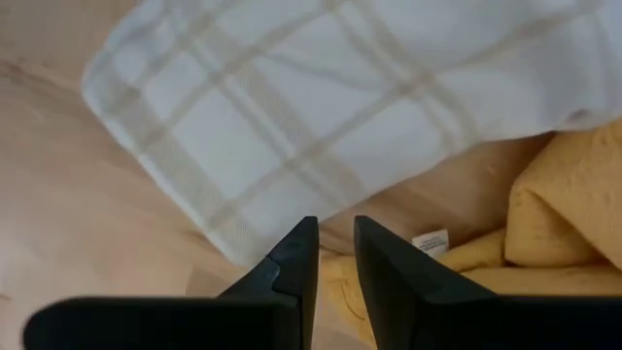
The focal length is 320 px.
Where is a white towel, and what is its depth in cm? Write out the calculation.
Location: (321, 107)
Endpoints: (111, 133), (546, 133)
Apparent size = 546 - 111 = 435 px
True size ≈ 22.9 cm
Distance from the camera = focal length · true size / apparent size = 320 · 22.9 / 435 = 16.8 cm
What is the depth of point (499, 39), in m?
0.131
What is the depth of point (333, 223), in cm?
20.8
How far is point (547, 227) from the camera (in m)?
0.162
